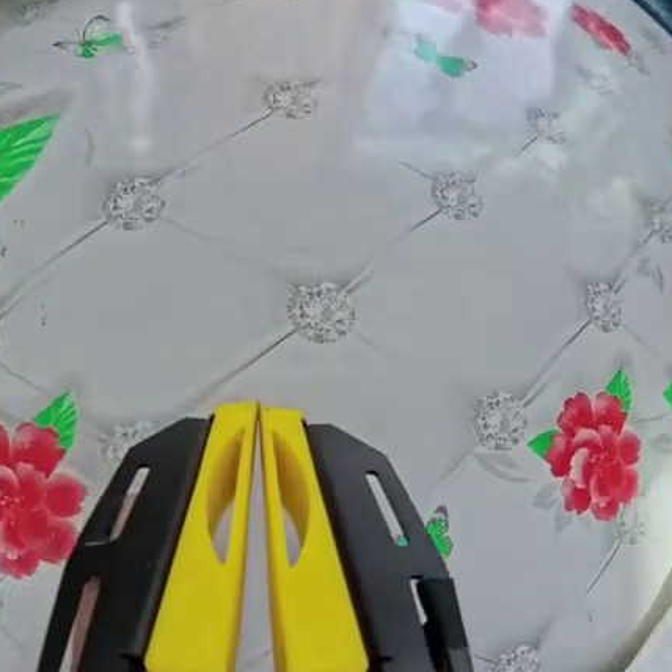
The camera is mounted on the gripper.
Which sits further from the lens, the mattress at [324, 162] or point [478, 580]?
the mattress at [324, 162]

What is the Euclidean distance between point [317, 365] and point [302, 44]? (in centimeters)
22.6 centimeters

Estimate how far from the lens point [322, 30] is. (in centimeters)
28.5 centimeters

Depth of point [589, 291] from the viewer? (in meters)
0.266 meters

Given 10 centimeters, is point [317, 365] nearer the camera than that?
nope

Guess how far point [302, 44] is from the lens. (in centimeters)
27.6 centimeters

